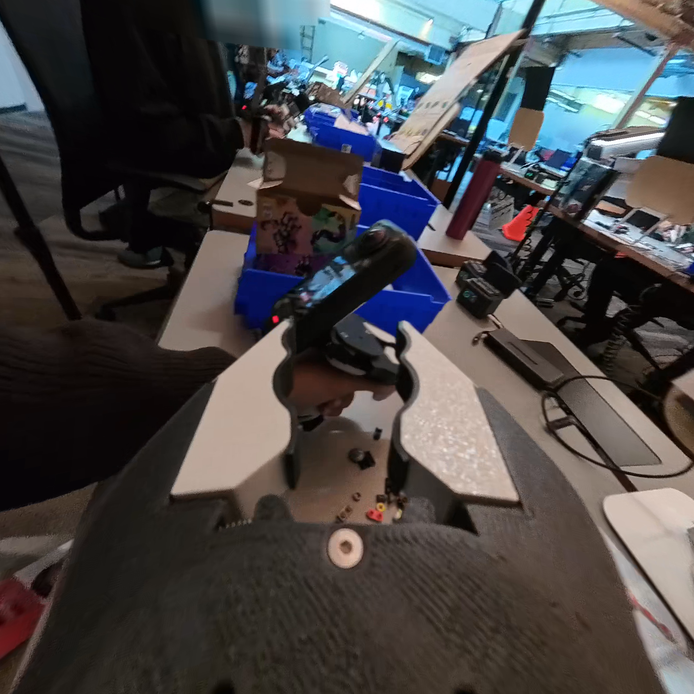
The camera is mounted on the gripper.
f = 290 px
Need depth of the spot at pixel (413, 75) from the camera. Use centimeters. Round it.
494 cm

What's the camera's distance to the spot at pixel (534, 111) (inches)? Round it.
82 in

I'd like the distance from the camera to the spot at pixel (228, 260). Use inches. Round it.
21 in

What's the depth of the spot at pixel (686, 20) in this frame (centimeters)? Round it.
438 cm

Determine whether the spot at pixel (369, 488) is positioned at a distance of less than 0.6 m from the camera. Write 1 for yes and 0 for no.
1

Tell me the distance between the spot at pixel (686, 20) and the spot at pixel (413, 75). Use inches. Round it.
158 in

